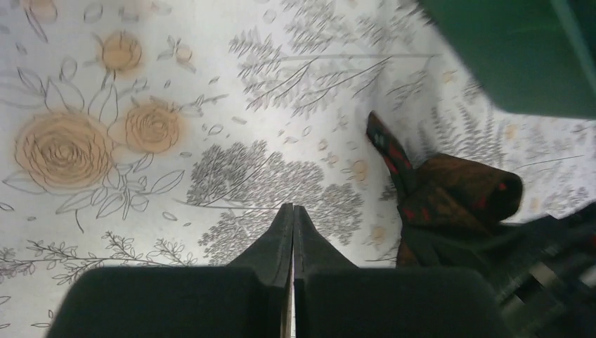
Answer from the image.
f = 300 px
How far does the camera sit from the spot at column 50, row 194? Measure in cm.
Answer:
14.8 cm.
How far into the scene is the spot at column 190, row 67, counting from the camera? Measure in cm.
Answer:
16.5 cm.
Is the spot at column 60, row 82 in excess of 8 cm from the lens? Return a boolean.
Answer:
True
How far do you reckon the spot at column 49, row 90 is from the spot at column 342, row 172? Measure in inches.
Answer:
6.8 in.
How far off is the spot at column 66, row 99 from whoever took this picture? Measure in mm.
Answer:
144 mm.
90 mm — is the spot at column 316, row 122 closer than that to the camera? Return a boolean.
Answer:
False
